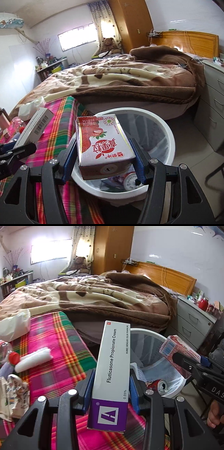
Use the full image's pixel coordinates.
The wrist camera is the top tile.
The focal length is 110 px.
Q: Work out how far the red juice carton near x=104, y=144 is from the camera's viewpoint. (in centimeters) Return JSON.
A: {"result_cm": 9.9}
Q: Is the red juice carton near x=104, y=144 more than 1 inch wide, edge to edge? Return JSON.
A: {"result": true}
